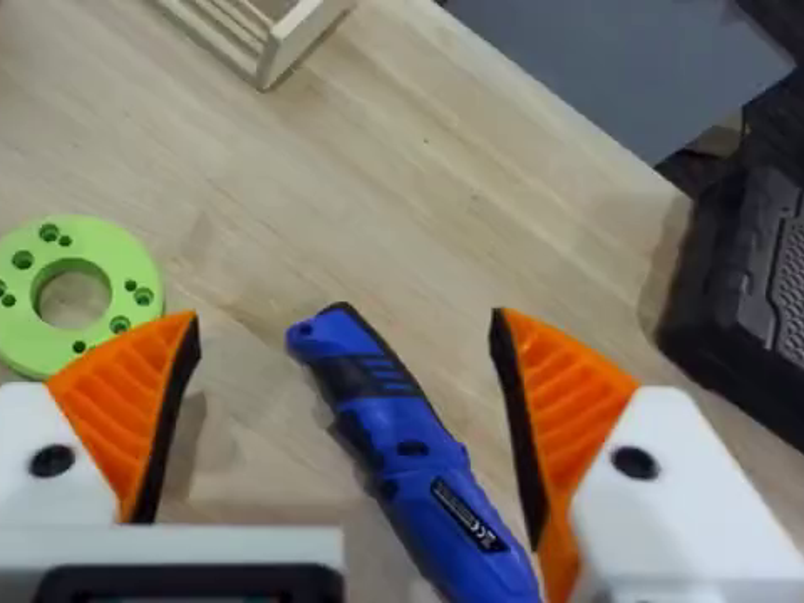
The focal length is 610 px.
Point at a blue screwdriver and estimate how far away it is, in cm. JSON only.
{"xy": [399, 438], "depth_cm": 31.6}
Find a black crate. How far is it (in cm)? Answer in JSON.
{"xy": [778, 287], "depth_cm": 41.6}
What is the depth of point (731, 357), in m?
0.413
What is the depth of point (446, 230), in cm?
42.0
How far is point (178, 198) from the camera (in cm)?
36.4
